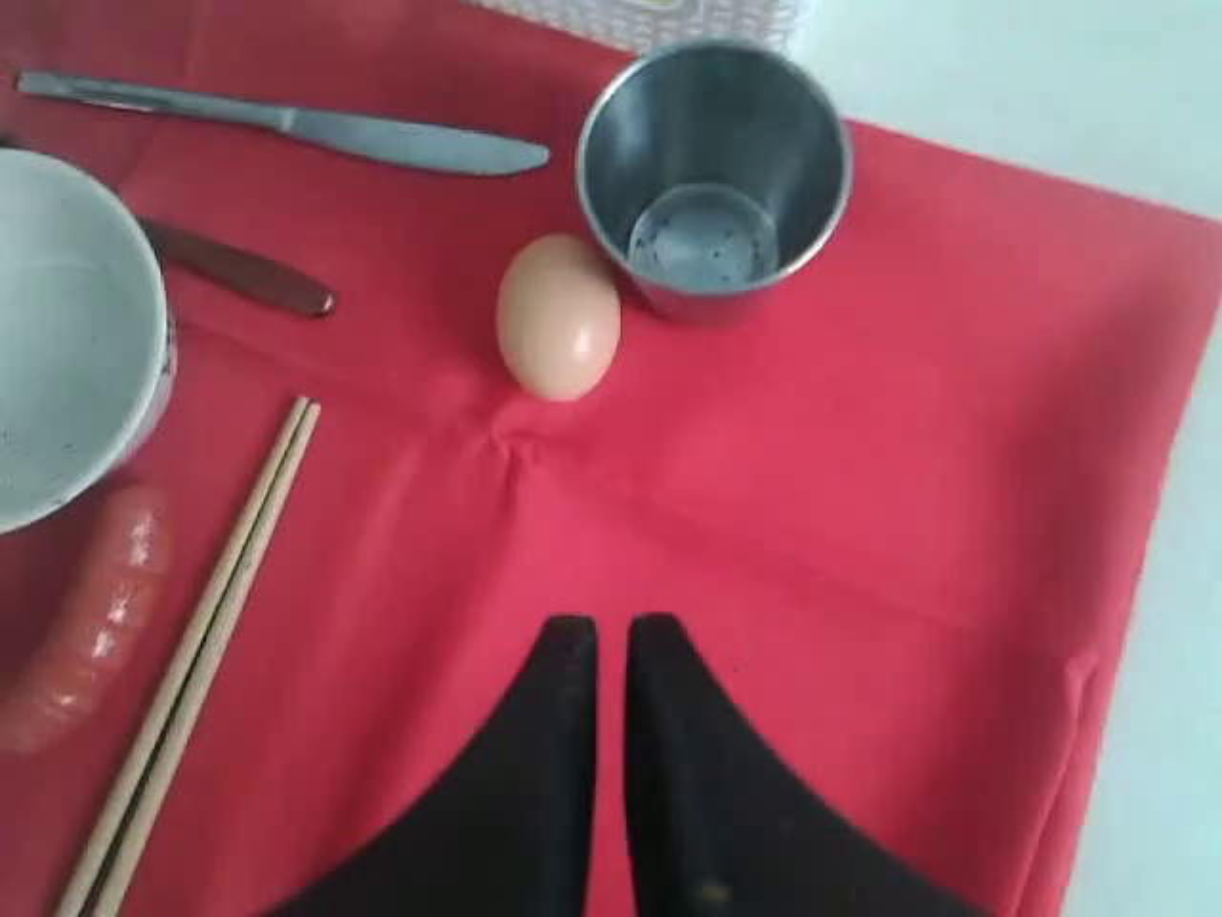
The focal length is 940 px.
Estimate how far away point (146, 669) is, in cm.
33.4
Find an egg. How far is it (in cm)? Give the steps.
Pixel: (558, 300)
Edges: (558, 235), (558, 400)
Span in pixels = 400 - 235 = 165 px
Physical span: about 5.6 cm
Distance = focal length * physical span / span in pixels = 940 * 5.6 / 165 = 31.9 cm
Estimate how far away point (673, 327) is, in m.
0.341
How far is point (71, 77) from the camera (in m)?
0.371
